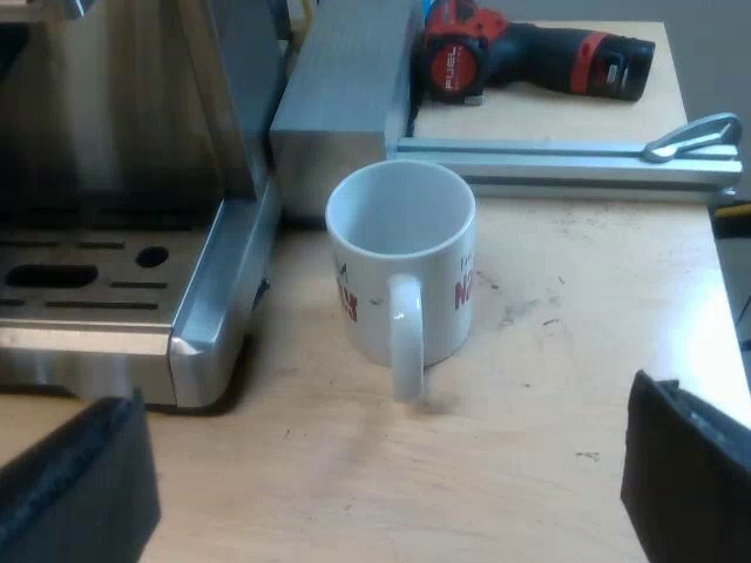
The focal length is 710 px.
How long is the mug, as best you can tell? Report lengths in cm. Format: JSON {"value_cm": 13.8}
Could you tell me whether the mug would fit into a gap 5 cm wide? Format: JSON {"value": false}
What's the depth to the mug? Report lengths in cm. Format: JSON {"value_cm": 36.3}
